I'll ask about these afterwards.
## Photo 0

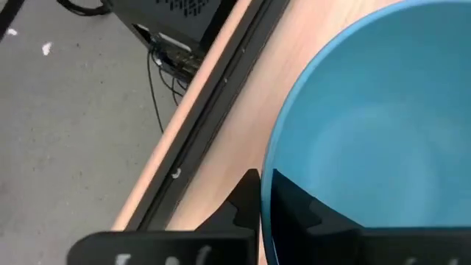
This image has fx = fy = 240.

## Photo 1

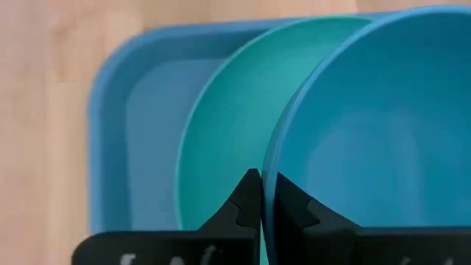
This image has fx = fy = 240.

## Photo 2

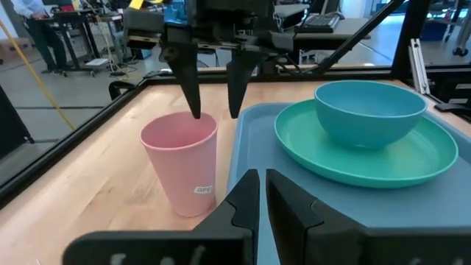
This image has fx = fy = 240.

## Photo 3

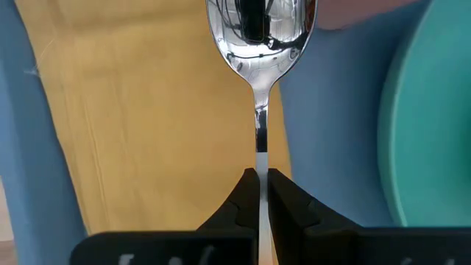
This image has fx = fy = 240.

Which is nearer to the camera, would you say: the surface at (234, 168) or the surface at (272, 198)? The surface at (272, 198).
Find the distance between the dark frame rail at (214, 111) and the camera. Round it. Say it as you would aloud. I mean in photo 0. Six inches.
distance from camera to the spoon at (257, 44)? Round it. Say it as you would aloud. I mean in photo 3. Four inches.
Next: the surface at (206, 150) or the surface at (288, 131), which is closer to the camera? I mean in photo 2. The surface at (206, 150).
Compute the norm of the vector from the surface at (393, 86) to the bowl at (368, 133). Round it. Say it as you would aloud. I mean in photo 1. One inch.
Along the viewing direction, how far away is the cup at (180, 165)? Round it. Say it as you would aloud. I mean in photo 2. Nine inches.
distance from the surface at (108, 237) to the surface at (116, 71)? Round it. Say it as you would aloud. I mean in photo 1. Seven inches.
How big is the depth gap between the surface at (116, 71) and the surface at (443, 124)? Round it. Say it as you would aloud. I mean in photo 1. Two inches.
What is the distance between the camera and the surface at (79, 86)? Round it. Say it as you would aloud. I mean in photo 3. Five inches.
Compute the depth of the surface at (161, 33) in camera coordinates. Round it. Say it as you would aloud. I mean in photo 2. Eight inches.
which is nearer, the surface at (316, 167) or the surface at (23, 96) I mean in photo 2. The surface at (316, 167).
